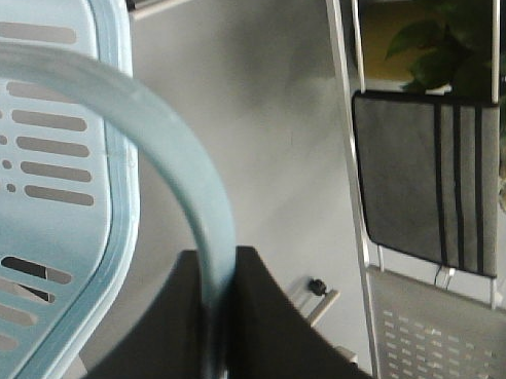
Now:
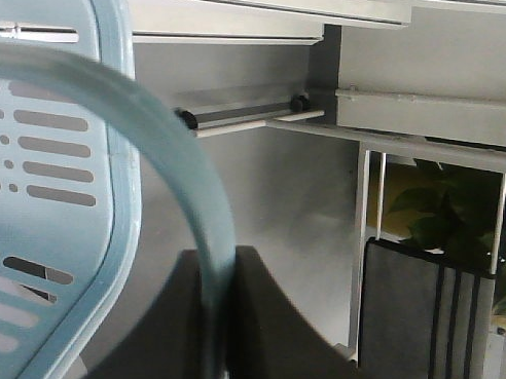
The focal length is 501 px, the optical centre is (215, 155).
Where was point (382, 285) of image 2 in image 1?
[375, 140]
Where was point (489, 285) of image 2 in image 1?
[492, 115]
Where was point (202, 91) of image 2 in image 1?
out of view
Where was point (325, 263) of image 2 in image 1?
[329, 127]
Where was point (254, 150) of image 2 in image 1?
[216, 21]
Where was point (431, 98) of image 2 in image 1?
out of view
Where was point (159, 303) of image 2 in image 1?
on the gripper
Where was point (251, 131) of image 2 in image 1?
out of view
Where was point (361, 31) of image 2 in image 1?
out of view
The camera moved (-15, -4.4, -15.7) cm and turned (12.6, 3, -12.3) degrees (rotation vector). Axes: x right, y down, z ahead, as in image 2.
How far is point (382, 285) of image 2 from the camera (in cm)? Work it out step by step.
Match in image 1: (375, 140)
Lens distortion: small
Corrected for the turn = (375, 140) rotated by (-12.6, -3, 12.3) degrees = (338, 282)
Disparity in x = 338 − 382 = -44 px
Pixels from centre = 338 − 215 = 123 px
Depth = (focal length × move right − pixels from centre × move ahead) / disparity = (501 × (-15) − 123 × (-15.7)) / (-44) = (-7515 − (-1931.1)) / (-44) = -5583.9 / (-44) = 126.9 cm
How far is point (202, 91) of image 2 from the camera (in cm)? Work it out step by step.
Match in image 1: out of view, so can't triangulate
Depth ≈ 139.4 cm
